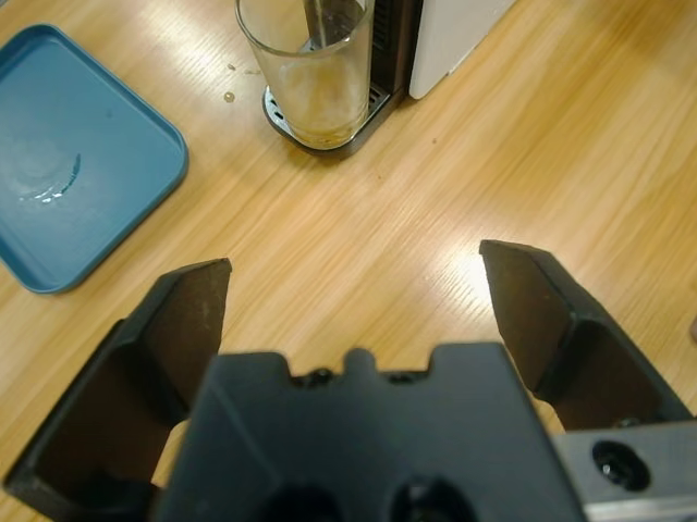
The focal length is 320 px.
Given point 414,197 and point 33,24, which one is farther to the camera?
point 33,24

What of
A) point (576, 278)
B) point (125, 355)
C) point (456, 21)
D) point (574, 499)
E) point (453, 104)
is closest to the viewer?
point (574, 499)

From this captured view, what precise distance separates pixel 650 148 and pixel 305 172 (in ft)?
0.938

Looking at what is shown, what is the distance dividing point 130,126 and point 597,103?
398 millimetres

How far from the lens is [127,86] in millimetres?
273

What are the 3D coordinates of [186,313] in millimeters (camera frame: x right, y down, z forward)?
(-48, 9, 92)

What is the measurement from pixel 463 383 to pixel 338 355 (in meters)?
0.195

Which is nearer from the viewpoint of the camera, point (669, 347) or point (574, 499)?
point (574, 499)

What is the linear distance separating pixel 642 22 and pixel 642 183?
6.57 inches

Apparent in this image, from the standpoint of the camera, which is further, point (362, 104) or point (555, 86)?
point (555, 86)

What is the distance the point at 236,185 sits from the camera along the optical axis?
26.5 cm

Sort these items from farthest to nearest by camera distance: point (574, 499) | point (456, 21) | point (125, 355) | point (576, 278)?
point (576, 278) → point (456, 21) → point (125, 355) → point (574, 499)

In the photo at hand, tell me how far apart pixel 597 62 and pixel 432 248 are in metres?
0.225

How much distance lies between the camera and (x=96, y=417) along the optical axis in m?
0.064

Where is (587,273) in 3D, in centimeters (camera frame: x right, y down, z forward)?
(17.7, -0.7, 24.6)

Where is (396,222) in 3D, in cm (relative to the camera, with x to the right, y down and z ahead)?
(3.3, -4.8, 25.7)

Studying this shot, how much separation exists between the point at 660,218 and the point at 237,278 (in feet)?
1.106

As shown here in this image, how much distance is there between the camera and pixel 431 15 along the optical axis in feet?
0.632

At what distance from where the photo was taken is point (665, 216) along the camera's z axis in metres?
0.251

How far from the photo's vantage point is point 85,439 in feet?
0.198

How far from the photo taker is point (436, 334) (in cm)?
24.2

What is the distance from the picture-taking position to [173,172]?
0.874 feet

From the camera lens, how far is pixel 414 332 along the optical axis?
0.242 metres
